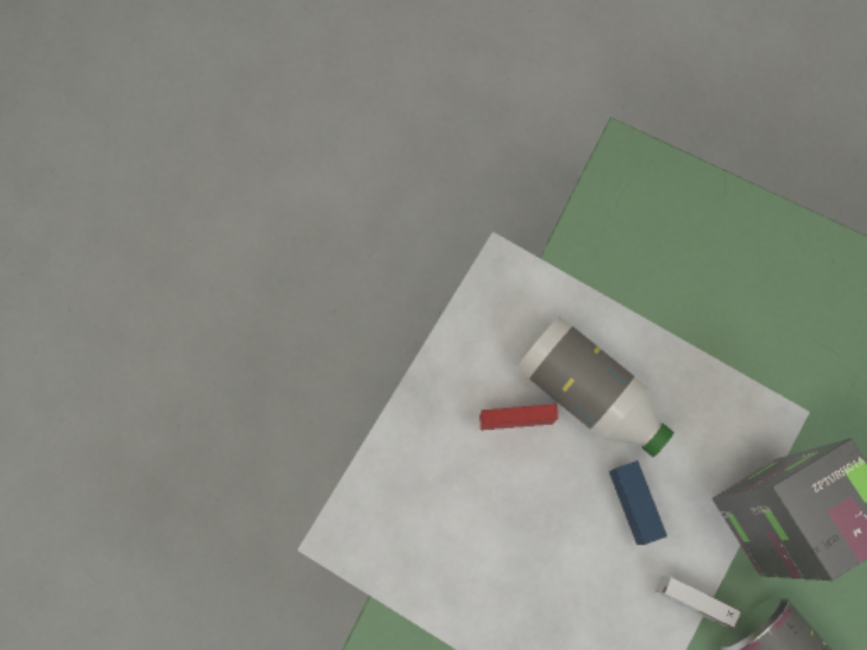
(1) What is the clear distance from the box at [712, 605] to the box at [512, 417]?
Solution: 0.17 m
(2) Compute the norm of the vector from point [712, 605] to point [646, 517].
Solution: 0.09 m
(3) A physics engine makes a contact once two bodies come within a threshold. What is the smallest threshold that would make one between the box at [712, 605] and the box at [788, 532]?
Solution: 0.04 m
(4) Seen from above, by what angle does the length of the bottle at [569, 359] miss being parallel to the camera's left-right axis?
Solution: 40°
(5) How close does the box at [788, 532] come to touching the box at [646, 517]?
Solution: 0.06 m
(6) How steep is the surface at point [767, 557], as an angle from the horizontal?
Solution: 90°
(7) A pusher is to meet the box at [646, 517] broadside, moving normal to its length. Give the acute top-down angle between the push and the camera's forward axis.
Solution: 71°
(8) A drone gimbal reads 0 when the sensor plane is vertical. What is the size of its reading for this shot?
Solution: 77°
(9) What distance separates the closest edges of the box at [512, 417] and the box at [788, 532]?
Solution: 0.16 m
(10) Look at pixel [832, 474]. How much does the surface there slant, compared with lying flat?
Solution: 0°
